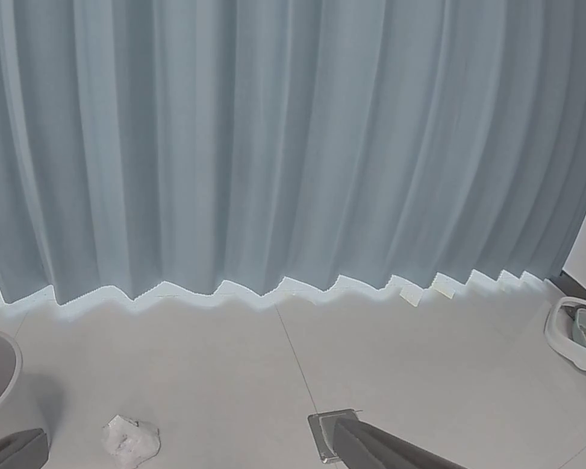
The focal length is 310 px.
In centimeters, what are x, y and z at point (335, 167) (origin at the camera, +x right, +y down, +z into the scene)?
(11.4, -17.3, 83.4)

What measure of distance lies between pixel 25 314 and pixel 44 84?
664 millimetres

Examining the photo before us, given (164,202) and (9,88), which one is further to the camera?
(164,202)

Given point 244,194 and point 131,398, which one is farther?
point 244,194

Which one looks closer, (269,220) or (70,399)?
(70,399)

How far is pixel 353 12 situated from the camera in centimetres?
67.8

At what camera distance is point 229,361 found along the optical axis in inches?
28.18

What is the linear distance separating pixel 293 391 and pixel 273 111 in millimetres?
651

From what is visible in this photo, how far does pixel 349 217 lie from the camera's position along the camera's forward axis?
2.908 feet

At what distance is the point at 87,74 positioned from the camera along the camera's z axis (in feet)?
1.890

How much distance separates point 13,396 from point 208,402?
40.3cm

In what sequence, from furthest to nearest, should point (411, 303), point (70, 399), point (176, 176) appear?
1. point (411, 303)
2. point (176, 176)
3. point (70, 399)

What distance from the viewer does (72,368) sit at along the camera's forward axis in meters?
0.572

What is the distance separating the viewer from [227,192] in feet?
2.587

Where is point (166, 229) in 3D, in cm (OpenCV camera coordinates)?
(-35.0, -1.8, 82.9)

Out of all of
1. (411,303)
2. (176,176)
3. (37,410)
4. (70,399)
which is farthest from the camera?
(411,303)

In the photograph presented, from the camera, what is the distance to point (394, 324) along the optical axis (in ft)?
3.144

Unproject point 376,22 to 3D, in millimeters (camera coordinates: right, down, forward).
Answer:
(221, -493, 691)

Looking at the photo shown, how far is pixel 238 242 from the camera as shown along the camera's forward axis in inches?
34.50

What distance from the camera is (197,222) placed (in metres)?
0.787

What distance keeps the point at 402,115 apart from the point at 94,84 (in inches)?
29.44

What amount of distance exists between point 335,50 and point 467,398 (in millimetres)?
903

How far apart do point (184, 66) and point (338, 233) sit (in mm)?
582
